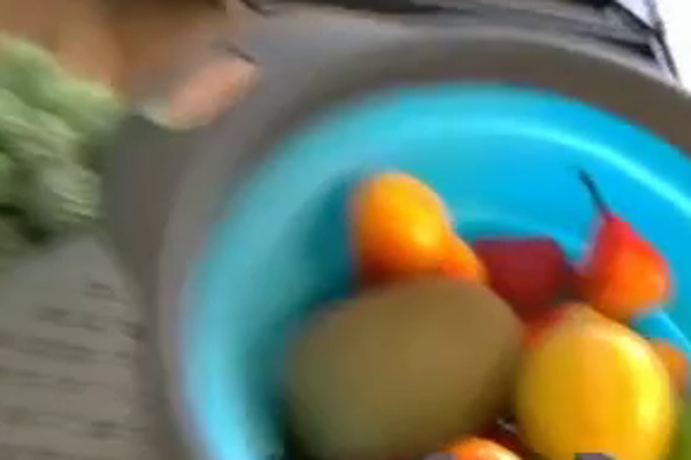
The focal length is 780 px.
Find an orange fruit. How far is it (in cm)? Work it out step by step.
Location: (403, 227)
Endpoints: (403, 174), (403, 275)
Apparent size = 275 - 174 = 101 px
True size: about 2.9 cm
Depth = focal length * true size / apparent size = 780 * 2.9 / 101 = 22.4 cm
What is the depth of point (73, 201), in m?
0.254
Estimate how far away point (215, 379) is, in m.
0.169
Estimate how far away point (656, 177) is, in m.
0.248
